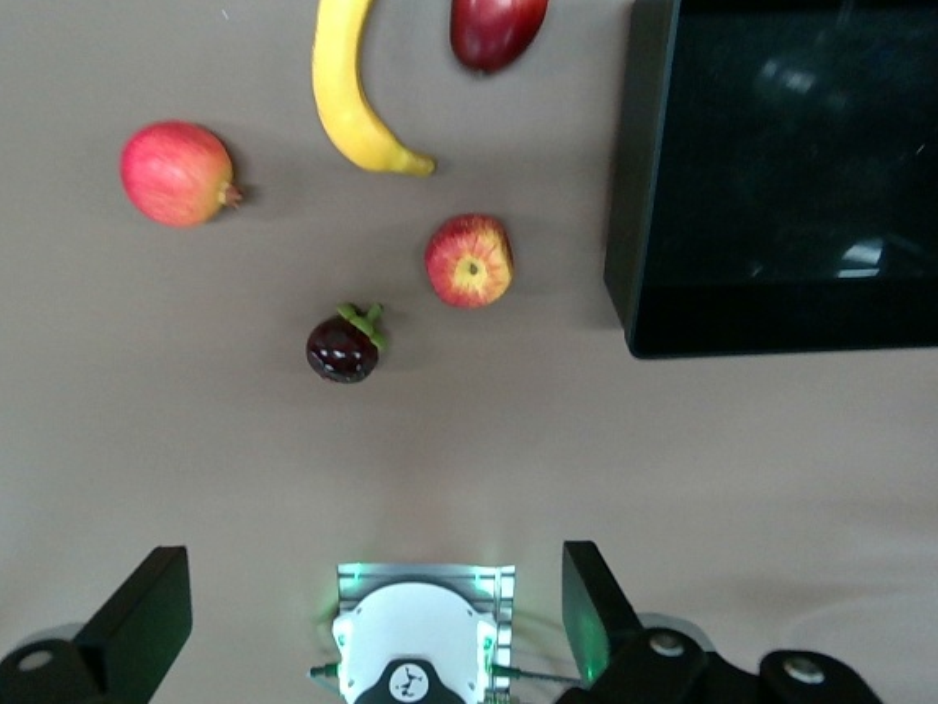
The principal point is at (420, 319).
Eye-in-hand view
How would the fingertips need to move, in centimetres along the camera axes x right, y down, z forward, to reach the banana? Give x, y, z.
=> (-3.7, -20.1, 29.5)
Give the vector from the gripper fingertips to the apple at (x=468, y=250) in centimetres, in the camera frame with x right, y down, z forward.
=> (4.6, -11.3, 30.7)
